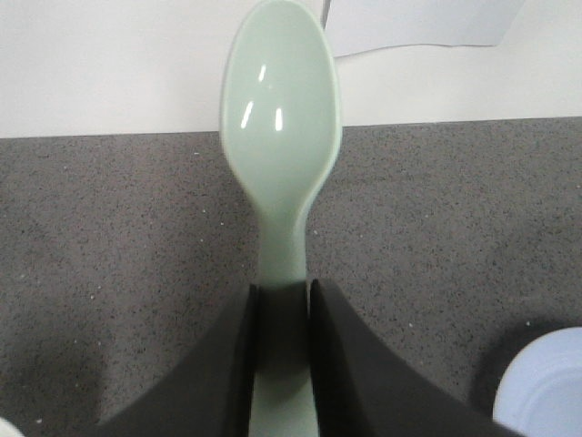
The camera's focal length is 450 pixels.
Q1. what depth is the surface at (186, 262) at
Round it.
A1. 17 inches

Q2. what depth is the surface at (508, 388) at
Round it.
A2. 14 inches

Q3. what depth is the surface at (246, 253) at
Round it.
A3. 18 inches

Q4. what depth is the surface at (230, 340) at
Round it.
A4. 3 inches

Q5. what depth is the surface at (275, 382) at
Round it.
A5. 4 inches

Q6. what depth is the surface at (252, 248) at
Round it.
A6. 18 inches

Q7. How far is the surface at (230, 340) located from the surface at (186, 262)? Round it.
A7. 14 inches

